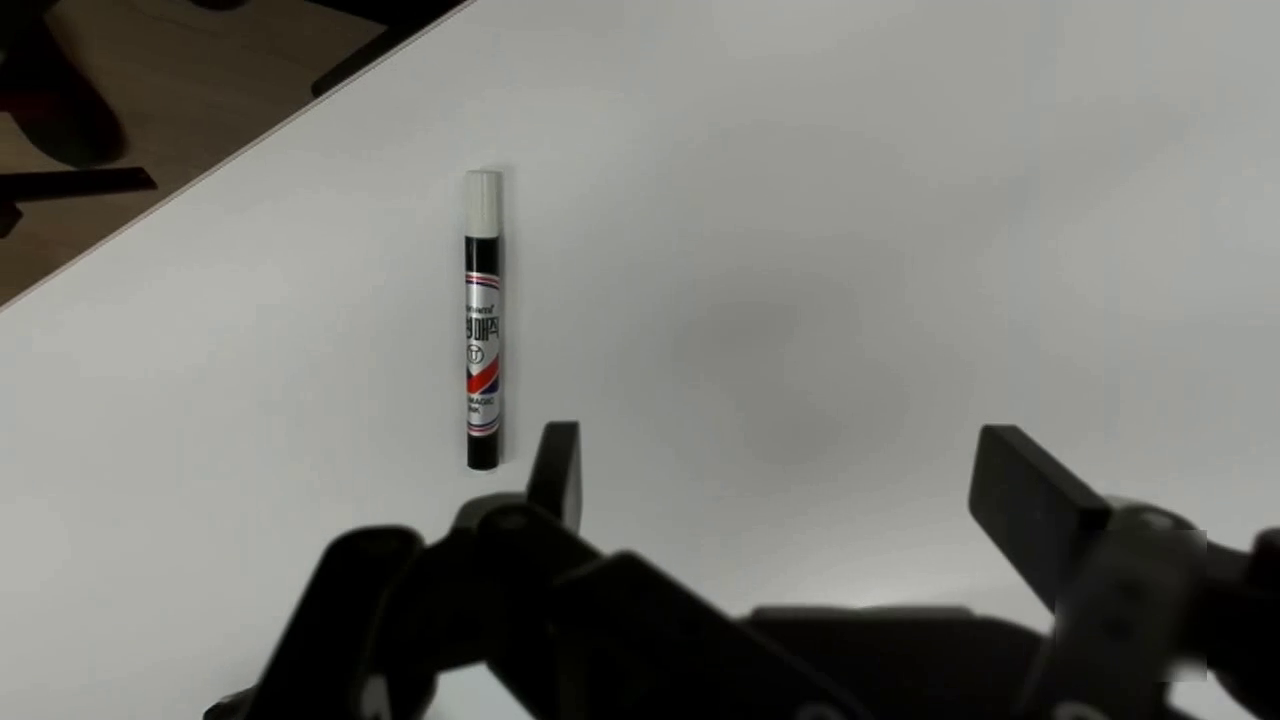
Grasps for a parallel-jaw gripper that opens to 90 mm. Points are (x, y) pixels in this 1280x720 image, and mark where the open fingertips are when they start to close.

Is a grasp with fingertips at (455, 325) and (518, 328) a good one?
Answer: Yes

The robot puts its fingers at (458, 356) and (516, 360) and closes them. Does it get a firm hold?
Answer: Yes

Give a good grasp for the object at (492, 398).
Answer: [[449, 326], [524, 330]]

